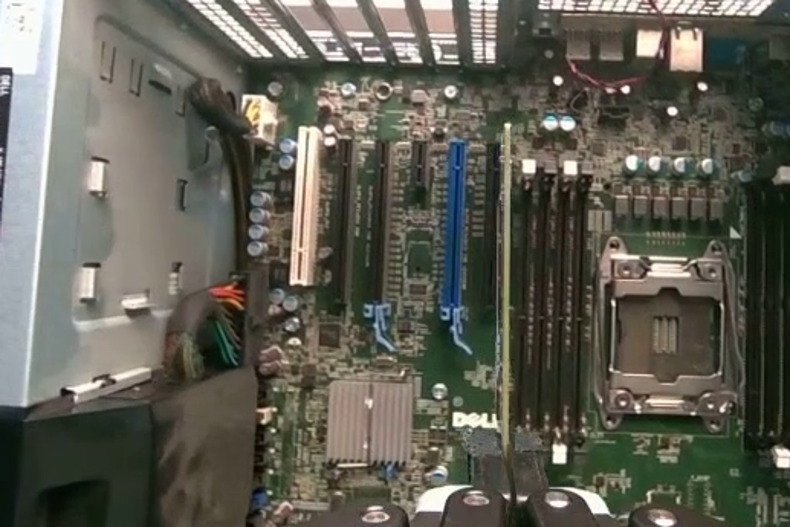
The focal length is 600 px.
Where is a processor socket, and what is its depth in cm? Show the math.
Location: (665, 338)
Endpoints: (664, 257), (667, 415)
Size in pixels = √((667 - 664)² + (415 - 257)²) = 158 px
Physical size ≈ 8.4 cm
Distance = focal length × physical size / size in pixels = 600 × 8.4 / 158 = 31.9 cm
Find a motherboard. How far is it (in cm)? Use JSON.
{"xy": [560, 258], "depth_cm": 32.8}
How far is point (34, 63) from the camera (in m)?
0.195
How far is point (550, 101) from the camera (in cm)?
33.9
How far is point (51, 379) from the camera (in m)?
0.197
